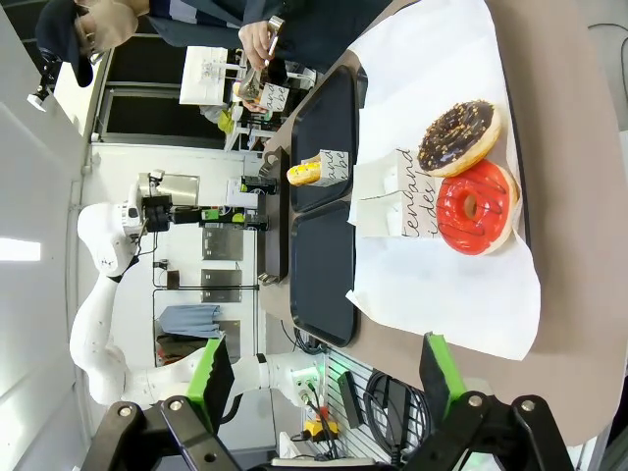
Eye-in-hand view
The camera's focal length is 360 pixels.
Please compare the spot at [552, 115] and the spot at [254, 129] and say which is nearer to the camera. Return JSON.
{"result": "spot at [552, 115]"}
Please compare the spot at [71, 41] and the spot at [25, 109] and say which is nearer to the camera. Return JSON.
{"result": "spot at [71, 41]"}
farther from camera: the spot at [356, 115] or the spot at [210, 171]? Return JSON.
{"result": "spot at [210, 171]"}
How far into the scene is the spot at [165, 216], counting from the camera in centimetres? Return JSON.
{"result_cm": 75.9}
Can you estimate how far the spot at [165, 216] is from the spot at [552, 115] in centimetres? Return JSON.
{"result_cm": 75.1}
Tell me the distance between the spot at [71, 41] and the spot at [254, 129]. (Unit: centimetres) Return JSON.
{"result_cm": 178.4}
